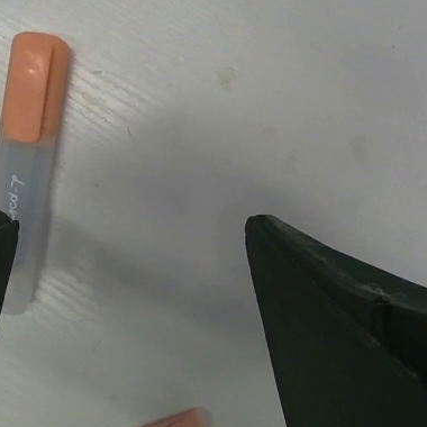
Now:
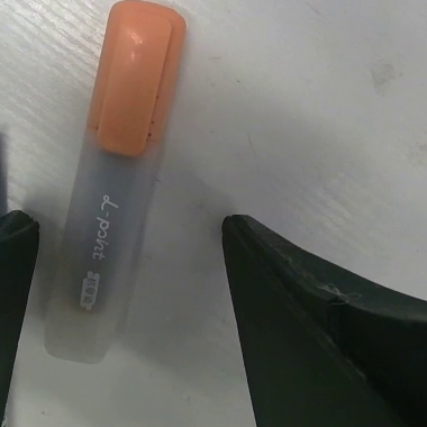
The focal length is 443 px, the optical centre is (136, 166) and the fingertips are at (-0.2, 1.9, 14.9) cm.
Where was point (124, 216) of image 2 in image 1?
[30, 192]
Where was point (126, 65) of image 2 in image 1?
[24, 78]
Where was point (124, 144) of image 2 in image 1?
[23, 135]
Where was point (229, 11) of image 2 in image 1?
[104, 37]
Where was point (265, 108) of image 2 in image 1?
[138, 106]
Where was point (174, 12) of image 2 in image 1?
[60, 40]
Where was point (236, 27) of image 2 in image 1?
[110, 48]
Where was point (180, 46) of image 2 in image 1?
[67, 64]
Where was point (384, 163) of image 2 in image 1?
[238, 142]
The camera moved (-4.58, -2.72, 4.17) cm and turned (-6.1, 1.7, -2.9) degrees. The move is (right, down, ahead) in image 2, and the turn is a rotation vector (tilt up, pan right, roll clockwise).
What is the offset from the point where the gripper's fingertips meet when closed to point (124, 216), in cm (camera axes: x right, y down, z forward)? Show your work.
In image 1: (30, 192)
Lens distortion: small
Without the rotation = (30, 192) rotated by (6.1, -1.7, 2.9) degrees = (16, 139)
Disparity in x = 16 - 124 = -108 px
Pixels from centre = 16 - 136 = -120 px
Depth = (focal length × move right - pixels from centre × move ahead) / disparity = (443 × (-4.58) - (-120) × 4.17) / (-108) = (-2028.94 - (-500.4)) / (-108) = -1528.54 / (-108) = 14.2 cm
Right of the camera = (x - centre x) × depth / focal length = (124 - 136) × 14.2 / 443 = -0.4 cm
Down from the camera = (y - centre y) × depth / focal length = (216 - 166) × 14.2 / 443 = 1.6 cm
Offset = (right, down, depth) - fingertips = (-0.4, 1.6, 14.2) - (-0.2, 1.9, 14.9) = (-0.2, -0.3, -0.7) cm
Would the fingertips close on that exact spot? yes
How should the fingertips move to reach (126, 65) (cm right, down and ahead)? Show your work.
In image 1: (24, 78)
Lens distortion: small
Without the rotation = (24, 78) rotated by (6.1, -1.7, 2.9) degrees = (13, 21)
Disparity in x = 13 - 126 = -113 px
Pixels from centre = 13 - 136 = -123 px
Depth = (focal length × move right - pixels from centre × move ahead) / disparity = (443 × (-4.58) - (-123) × 4.17) / (-113) = (-2028.94 - (-512.91)) / (-113) = -1516.03 / (-113) = 13.4 cm
Right of the camera = (x - centre x) × depth / focal length = (126 - 136) × 13.4 / 443 = -0.3 cm
Down from the camera = (y - centre y) × depth / focal length = (65 - 166) × 13.4 / 443 = -3.1 cm
Offset = (right, down, depth) - fingertips = (-0.3, -3.1, 13.4) - (-0.2, 1.9, 14.9) = (-0.1, -5.0, -1.5) cm
Would the fingertips close on that exact spot? no
